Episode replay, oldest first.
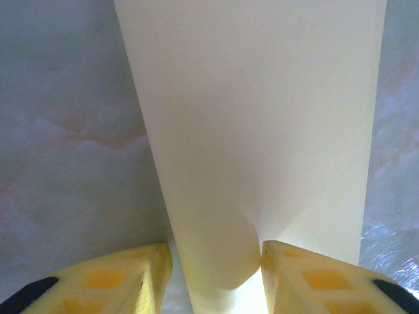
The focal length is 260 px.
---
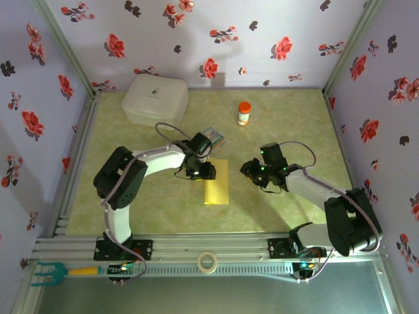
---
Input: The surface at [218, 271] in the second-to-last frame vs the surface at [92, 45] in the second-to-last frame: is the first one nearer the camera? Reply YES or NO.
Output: NO
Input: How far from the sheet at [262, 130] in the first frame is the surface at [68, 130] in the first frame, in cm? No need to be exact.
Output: 6 cm
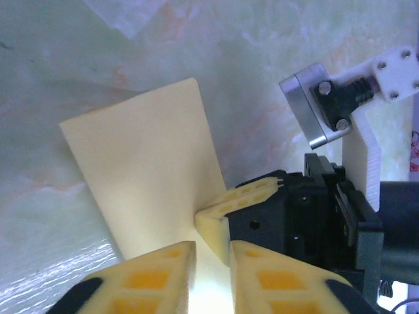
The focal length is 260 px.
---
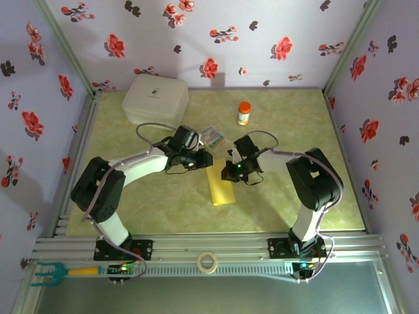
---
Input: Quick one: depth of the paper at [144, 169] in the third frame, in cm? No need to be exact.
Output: 16 cm
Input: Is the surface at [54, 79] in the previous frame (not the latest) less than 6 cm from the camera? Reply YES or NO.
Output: NO
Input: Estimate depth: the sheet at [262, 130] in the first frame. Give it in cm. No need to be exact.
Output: 9 cm
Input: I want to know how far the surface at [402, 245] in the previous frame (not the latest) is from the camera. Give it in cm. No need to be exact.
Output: 13 cm
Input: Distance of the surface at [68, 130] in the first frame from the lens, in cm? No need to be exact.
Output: 7 cm
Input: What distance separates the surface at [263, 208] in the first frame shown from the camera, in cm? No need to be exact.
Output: 10 cm
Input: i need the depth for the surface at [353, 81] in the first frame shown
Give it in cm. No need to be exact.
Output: 10 cm
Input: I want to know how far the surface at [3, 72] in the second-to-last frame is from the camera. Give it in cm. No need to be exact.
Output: 11 cm
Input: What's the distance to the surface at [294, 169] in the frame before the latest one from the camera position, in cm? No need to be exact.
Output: 26 cm
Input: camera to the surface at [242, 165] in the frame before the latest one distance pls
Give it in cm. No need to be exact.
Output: 21 cm
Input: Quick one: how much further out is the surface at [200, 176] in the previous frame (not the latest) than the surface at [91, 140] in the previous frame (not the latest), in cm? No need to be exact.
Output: 5 cm
